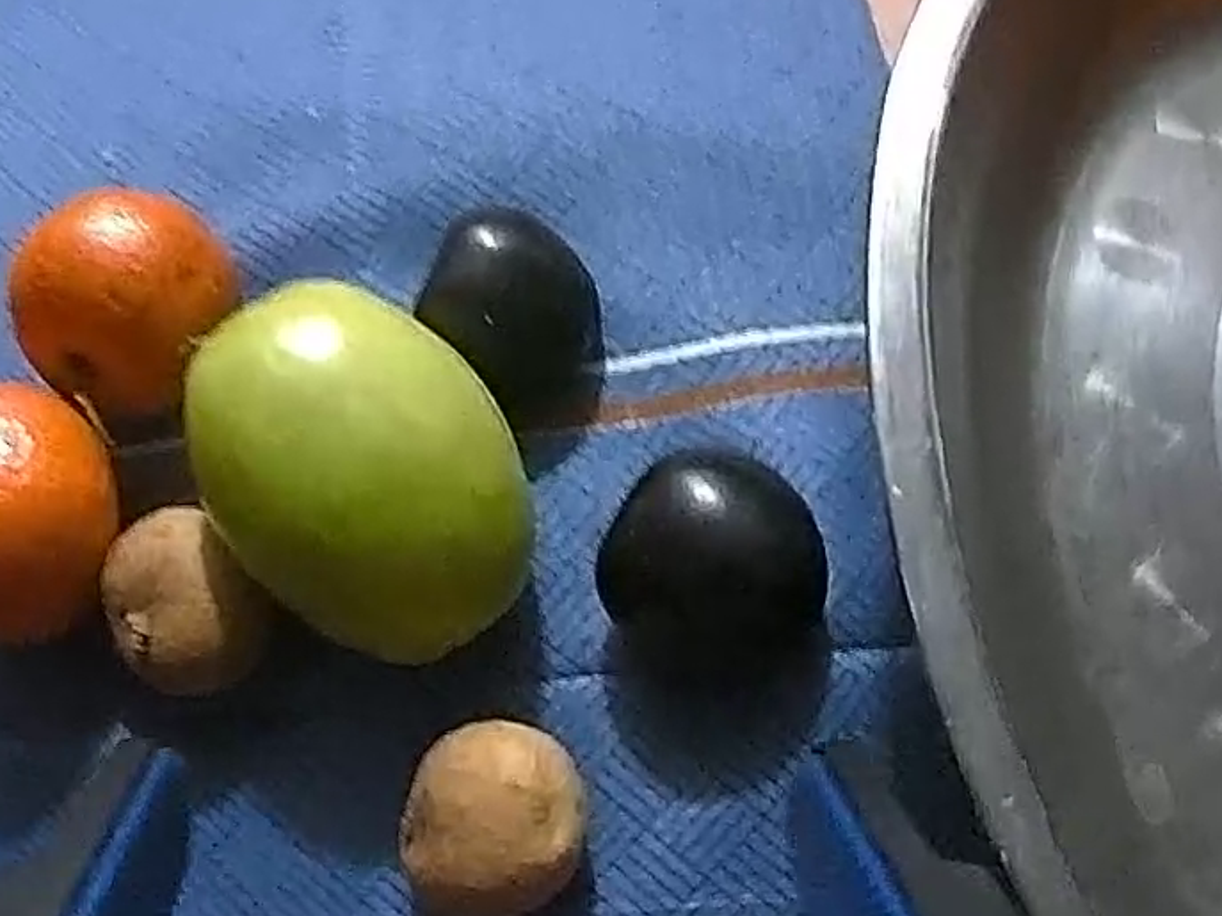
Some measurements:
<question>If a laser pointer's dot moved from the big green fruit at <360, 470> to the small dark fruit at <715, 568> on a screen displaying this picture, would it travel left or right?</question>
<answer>right</answer>
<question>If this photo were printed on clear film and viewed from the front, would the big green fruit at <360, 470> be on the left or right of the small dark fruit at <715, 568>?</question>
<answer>left</answer>
